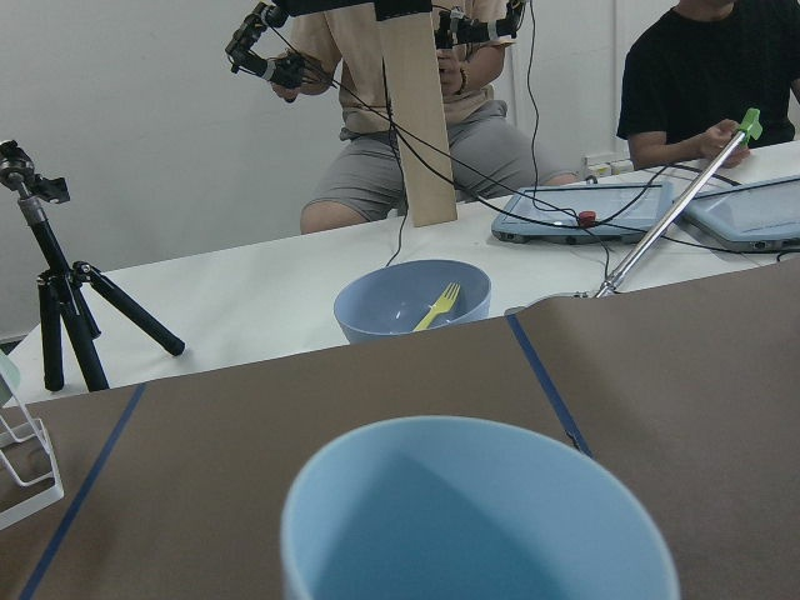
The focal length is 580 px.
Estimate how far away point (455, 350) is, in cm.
57.3
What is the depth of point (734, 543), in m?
0.34
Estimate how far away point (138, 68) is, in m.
2.13
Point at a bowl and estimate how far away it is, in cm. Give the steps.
Pixel: (388, 300)
Opposite edges: (333, 311), (489, 282)
Span in pixels = √((489 − 333)² + (311 − 282)²) = 159 px
True span ≈ 19.5 cm
Depth = focal length × true span ÷ span in pixels = 580 × 19.5 ÷ 159 = 71.1 cm
